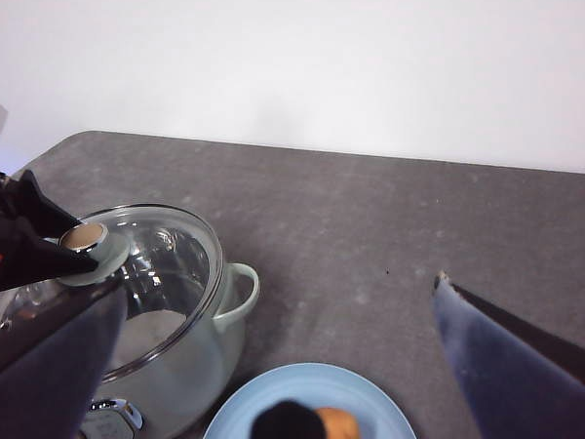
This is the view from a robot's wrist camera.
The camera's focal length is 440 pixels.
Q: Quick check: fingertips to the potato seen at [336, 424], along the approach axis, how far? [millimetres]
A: 168 mm
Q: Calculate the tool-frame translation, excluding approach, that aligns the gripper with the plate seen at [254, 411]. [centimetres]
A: Left: 2.5 cm / down: 28.3 cm
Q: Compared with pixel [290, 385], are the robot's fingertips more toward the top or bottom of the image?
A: Top
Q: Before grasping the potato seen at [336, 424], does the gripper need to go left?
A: Nope
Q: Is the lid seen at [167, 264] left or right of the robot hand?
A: Left
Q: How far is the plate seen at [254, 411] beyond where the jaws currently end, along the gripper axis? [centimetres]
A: 22.2 cm
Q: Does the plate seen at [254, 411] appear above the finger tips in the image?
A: Nope
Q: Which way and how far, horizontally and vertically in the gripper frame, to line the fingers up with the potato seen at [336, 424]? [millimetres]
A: Right: 48 mm / down: 241 mm
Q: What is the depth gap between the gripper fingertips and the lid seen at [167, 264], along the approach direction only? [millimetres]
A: 345 mm
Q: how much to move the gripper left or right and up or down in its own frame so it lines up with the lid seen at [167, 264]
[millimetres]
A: Left: 134 mm / down: 185 mm
